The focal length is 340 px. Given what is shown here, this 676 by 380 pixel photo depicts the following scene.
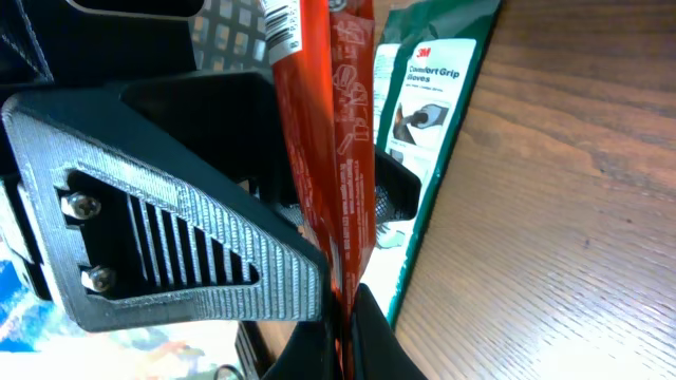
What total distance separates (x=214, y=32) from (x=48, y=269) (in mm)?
351

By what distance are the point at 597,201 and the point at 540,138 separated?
0.050m

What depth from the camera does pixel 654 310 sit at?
15.9cm

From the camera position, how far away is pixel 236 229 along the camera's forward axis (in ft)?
0.226

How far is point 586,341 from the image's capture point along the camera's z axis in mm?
180

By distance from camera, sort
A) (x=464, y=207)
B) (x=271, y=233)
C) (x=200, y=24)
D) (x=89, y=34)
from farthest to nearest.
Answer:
(x=200, y=24)
(x=464, y=207)
(x=89, y=34)
(x=271, y=233)

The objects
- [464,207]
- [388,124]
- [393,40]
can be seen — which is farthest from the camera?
[393,40]

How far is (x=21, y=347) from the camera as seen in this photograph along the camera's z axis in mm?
788

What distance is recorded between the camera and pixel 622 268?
0.170 meters

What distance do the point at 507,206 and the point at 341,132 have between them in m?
0.184

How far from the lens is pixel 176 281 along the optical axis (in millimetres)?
83

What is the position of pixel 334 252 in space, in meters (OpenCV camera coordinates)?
(0.000, 0.016, 0.086)

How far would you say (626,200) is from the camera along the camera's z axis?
0.172 meters

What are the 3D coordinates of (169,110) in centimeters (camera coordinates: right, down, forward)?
(-5.2, -2.5, 10.8)

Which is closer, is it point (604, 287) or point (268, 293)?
point (268, 293)

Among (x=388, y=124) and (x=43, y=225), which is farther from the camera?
(x=388, y=124)

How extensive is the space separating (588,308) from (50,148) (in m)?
0.235

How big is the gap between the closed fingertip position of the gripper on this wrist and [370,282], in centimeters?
22.7

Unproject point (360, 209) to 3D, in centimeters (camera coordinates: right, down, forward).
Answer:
(0.7, 0.5, 8.7)

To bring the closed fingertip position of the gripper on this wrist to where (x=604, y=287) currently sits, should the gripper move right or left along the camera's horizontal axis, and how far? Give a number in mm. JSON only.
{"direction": "right", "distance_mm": 140}

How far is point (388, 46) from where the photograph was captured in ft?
1.114

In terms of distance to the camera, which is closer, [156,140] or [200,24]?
[156,140]

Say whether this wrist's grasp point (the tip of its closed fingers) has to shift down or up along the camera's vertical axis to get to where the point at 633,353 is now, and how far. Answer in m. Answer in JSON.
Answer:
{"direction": "down", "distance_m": 0.044}

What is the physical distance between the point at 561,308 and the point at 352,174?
0.178 meters

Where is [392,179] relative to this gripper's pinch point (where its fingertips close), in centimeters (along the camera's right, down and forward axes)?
(1.9, -3.8, 2.0)

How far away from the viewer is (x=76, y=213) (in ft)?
0.255
